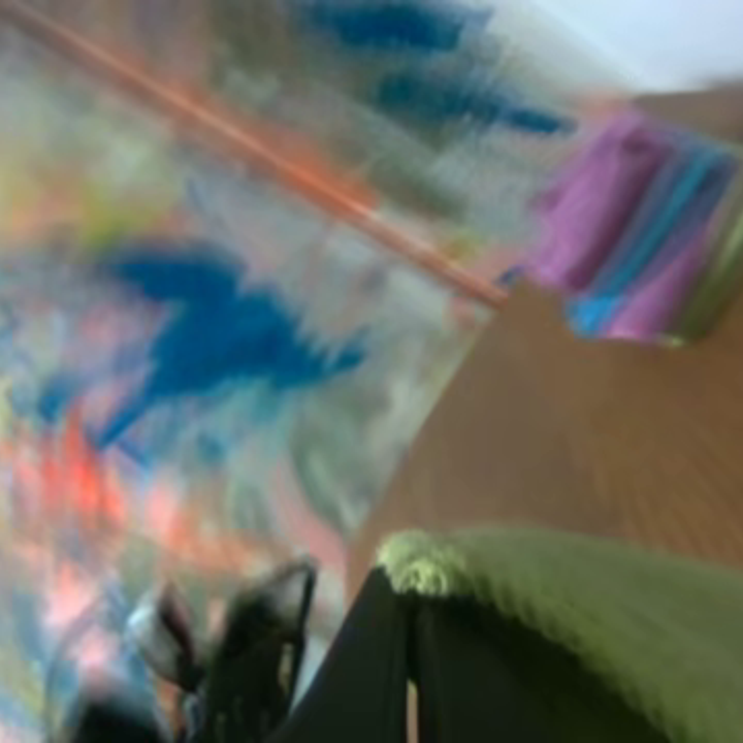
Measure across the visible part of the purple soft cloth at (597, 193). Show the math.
Physical size ≈ 14.8 cm
Endpoints: (537, 281), (647, 121)
Apparent size = √((647 − 537)² + (281 − 121)²) = 194 px
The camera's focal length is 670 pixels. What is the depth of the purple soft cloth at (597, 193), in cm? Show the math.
Depth = focal length × physical size / apparent size = 670 × 14.8 / 194 = 51.1 cm
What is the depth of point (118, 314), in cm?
120.7
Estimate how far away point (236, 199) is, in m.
1.169
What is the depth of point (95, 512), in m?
1.259
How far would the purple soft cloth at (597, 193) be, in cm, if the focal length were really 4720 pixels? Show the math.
Depth = focal length × physical size / apparent size = 4720 × 14.8 / 194 = 360.1 cm
